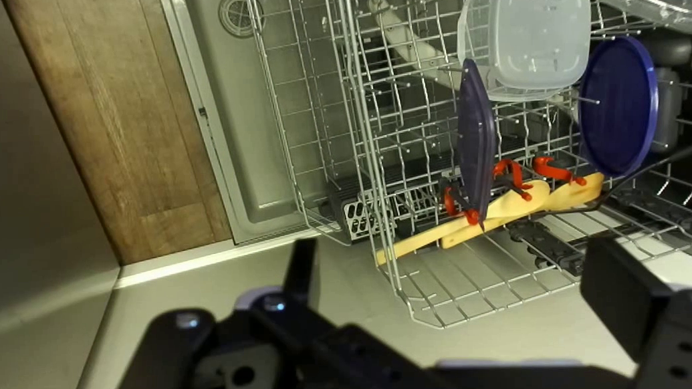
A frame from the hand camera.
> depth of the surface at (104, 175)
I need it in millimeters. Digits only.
1100
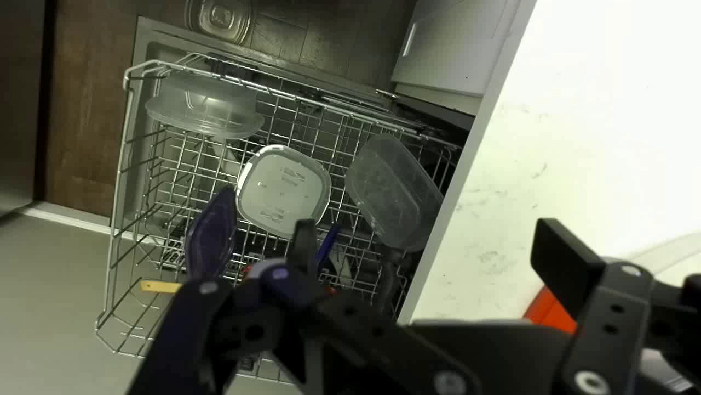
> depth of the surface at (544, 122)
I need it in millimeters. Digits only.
411
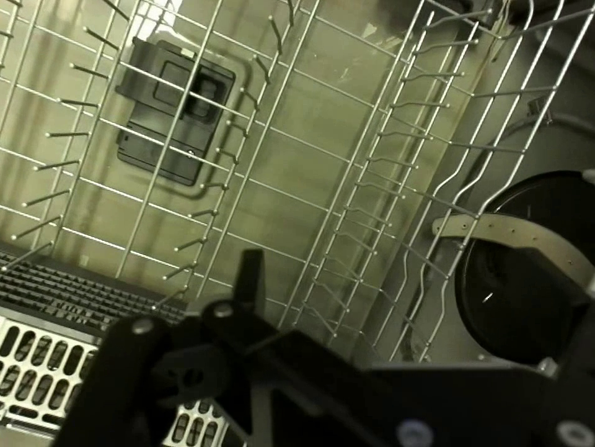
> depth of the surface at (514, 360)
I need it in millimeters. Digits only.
681
